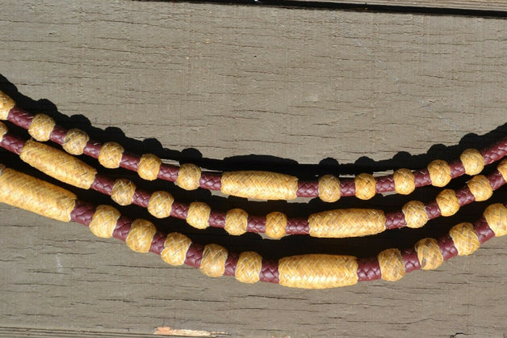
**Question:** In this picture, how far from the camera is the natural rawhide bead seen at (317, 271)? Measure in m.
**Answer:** About 0.404 m.

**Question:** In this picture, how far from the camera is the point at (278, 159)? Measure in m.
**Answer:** About 0.429 m.

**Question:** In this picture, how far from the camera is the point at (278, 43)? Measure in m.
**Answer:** About 0.430 m.

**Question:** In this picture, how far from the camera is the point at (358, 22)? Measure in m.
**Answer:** About 0.433 m.

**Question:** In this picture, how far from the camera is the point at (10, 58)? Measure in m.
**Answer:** About 0.423 m.

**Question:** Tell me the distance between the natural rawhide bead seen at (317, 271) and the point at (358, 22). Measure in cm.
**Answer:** About 17.0 cm.

